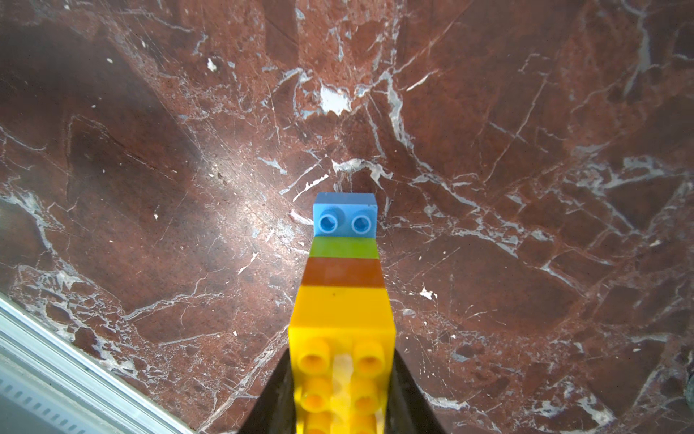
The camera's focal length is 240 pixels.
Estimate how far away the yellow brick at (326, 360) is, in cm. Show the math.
Physical size ~ 3.2 cm
Endpoints: (291, 360), (392, 360)
Size in pixels = 392 - 291 = 101 px
Distance = focal length * physical size / size in pixels = 240 * 3.2 / 101 = 7.6 cm
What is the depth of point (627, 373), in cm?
22.6
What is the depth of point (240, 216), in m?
0.187
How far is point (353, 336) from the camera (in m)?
0.074
